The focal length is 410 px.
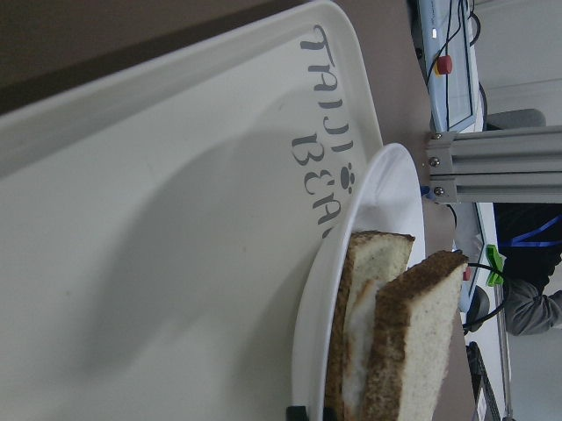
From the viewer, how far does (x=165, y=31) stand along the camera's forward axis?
6.28 inches

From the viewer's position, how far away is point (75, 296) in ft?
0.436

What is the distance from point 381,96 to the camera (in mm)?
313

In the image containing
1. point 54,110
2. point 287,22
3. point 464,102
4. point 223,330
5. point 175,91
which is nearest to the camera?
point 54,110

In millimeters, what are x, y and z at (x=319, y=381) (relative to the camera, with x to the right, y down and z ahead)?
(15, 67, 162)

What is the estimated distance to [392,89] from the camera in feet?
1.075

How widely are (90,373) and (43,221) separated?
0.175 feet

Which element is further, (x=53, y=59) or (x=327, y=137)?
(x=327, y=137)

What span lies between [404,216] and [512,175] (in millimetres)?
153

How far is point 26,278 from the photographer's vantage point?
121 millimetres

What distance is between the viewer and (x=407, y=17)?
351 millimetres

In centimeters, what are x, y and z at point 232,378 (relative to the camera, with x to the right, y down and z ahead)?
(-2.3, 7.8, 19.1)

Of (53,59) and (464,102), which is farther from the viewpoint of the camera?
(464,102)

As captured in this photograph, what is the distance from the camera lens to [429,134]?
0.399 m

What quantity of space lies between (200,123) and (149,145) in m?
0.028

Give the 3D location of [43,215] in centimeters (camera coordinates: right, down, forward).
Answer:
(-7.3, 0.1, 12.5)

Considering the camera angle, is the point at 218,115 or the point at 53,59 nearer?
the point at 53,59

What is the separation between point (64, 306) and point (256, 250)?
93 mm

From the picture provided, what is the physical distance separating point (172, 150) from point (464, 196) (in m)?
0.318

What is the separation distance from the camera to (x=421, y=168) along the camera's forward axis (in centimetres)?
38.3

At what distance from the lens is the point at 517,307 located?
1278 mm

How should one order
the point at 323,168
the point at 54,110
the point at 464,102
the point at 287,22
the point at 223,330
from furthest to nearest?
the point at 464,102 → the point at 323,168 → the point at 287,22 → the point at 223,330 → the point at 54,110

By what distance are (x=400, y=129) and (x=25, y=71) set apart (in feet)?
0.938
